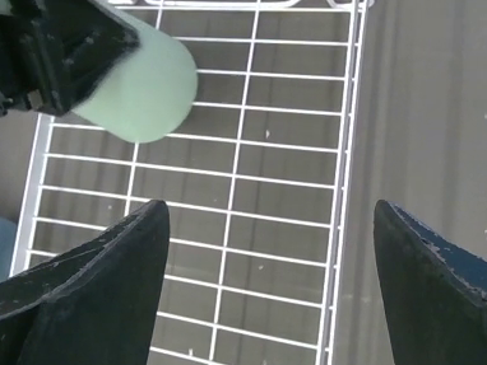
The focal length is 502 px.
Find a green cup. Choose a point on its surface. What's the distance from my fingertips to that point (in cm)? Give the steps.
Where the fingertips would meet: pixel (270, 212), depth: about 14.9 cm
Green cup: pixel (144, 89), depth: about 34.9 cm
Ahead = object depth - fingertip depth = 34.9 - 14.9 = 20.0 cm
Right of the fingertips: about -9.3 cm
Down from the fingertips: about -5.8 cm
Total distance = sqrt(ahead^2 + right^2 + down^2) = sqrt(20.0^2 + (-9.3)^2 + (-5.8)^2) = 22.8 cm
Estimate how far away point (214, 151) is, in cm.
41.9
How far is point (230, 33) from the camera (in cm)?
43.6
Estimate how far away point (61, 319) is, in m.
0.07
